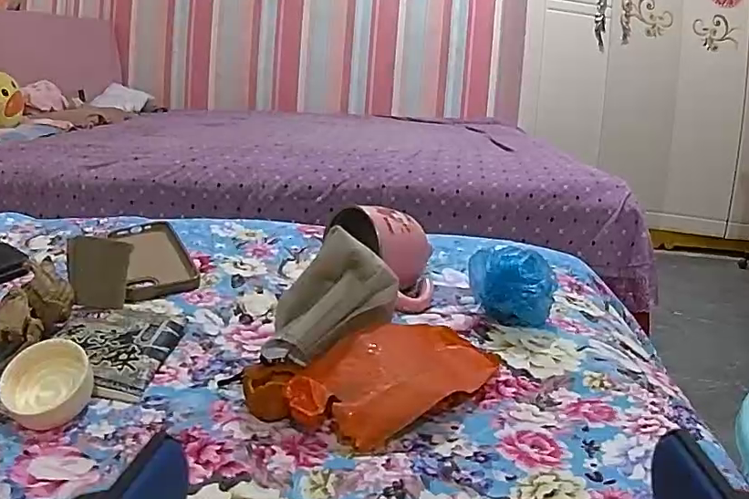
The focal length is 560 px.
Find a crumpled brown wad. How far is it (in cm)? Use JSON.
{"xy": [28, 309], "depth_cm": 31.2}
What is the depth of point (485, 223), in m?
1.140
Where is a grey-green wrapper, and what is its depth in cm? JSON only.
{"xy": [338, 286], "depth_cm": 32.0}
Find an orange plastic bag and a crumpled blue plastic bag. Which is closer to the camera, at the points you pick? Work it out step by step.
Orange plastic bag: pixel (393, 378), depth ≈ 29.5 cm
Crumpled blue plastic bag: pixel (512, 282), depth ≈ 40.0 cm
Comparison: 29.5 < 40.0
Answer: orange plastic bag
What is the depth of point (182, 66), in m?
2.847
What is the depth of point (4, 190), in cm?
108.3
